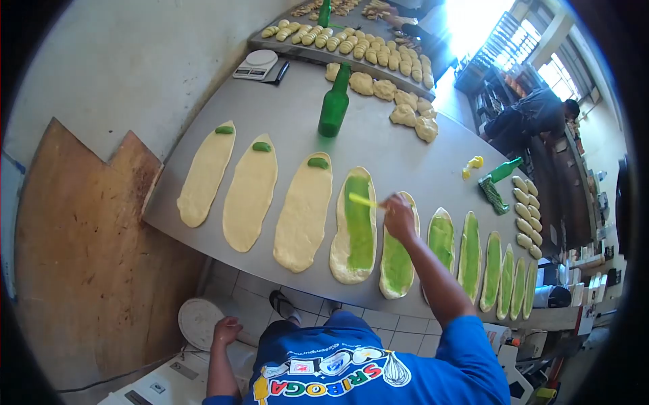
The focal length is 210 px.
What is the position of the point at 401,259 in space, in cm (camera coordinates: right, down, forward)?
(25.7, 15.8, 57.1)

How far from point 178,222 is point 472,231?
1068mm

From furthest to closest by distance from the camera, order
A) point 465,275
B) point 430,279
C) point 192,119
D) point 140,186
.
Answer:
1. point 192,119
2. point 465,275
3. point 140,186
4. point 430,279

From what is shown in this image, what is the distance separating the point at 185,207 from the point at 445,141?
101.2 centimetres

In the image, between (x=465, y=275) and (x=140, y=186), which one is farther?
(x=465, y=275)

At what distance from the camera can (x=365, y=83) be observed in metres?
0.767

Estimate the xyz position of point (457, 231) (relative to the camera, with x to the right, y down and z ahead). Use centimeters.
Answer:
(53.0, 9.1, 64.4)

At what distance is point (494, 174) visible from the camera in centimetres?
71.4

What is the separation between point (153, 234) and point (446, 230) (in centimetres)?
109.7

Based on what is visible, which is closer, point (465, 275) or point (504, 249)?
point (465, 275)

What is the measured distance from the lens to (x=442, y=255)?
1.910 feet

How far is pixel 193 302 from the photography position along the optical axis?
91.2 cm

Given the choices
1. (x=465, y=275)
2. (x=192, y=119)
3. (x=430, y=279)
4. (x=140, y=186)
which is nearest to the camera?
(x=430, y=279)

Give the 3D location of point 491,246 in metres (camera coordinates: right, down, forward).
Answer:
(0.764, 0.172, 0.649)

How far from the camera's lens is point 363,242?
1.861 feet

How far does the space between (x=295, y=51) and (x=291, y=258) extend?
0.987 metres

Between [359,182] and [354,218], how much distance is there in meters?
0.114

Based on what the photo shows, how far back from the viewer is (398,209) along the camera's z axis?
1.555ft

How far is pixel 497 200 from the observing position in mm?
695

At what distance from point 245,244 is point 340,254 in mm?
260

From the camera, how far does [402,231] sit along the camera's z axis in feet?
1.510

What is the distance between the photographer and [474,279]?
58.5 centimetres

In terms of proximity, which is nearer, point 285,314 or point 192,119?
point 192,119
